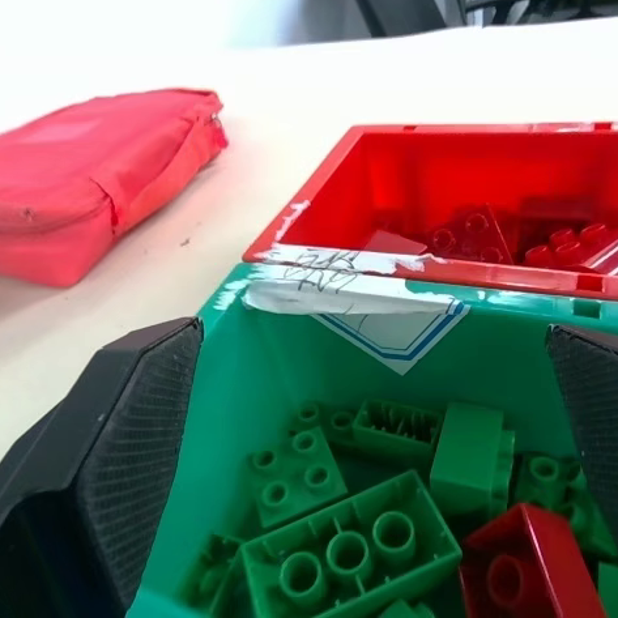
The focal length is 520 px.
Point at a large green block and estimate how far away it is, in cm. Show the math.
Location: (294, 474)
Edge pixels: (254, 495), (333, 459)
Apparent span = √((333 − 254)² + (495 − 459)²) = 87 px
Real span ≈ 2.9 cm
Depth = focal length × real span / apparent span = 520 × 2.9 / 87 = 17.3 cm
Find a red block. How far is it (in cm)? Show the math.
Location: (524, 569)
Edge pixels: (463, 561), (583, 561)
Apparent span = 583 − 463 = 120 px
Real span ≈ 3.2 cm
Depth = focal length × real span / apparent span = 520 × 3.2 / 120 = 13.9 cm
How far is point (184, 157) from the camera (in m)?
0.403
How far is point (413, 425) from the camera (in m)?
0.182
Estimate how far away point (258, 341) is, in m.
0.181
